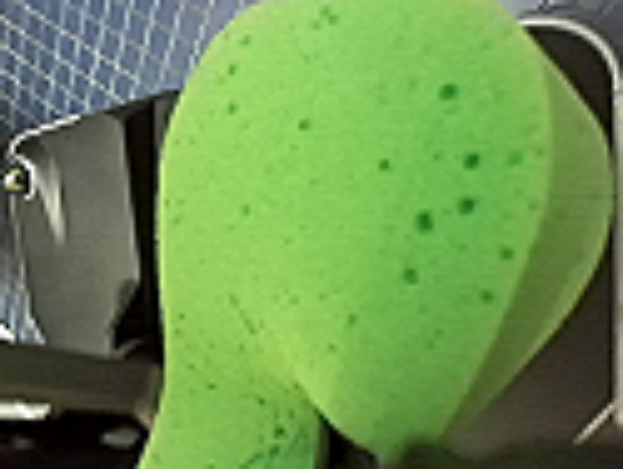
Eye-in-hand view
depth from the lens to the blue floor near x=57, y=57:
794 millimeters
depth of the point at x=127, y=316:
456 millimeters
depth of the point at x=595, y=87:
309 millimeters
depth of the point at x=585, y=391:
348 millimeters
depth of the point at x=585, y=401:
349 millimeters
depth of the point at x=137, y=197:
474 millimeters
